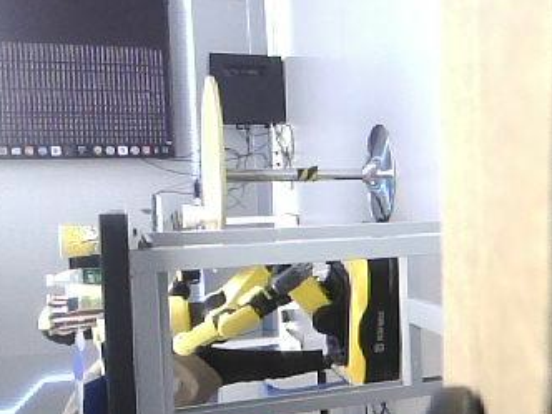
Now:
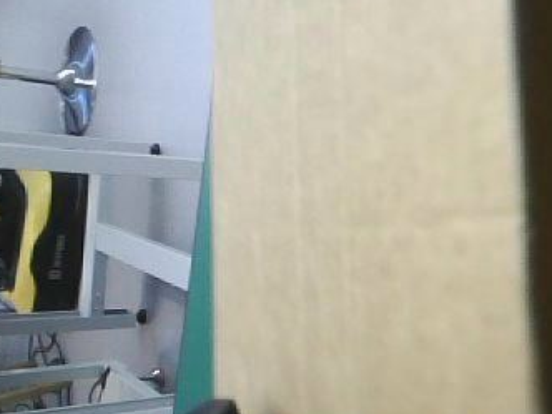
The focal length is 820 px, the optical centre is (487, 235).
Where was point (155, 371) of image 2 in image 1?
out of view
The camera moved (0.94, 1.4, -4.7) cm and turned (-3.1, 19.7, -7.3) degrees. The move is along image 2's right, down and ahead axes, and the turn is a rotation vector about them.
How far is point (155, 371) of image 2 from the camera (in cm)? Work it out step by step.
Same point in image 1: out of view, so can't triangulate
Estimated depth ≈ 316.9 cm
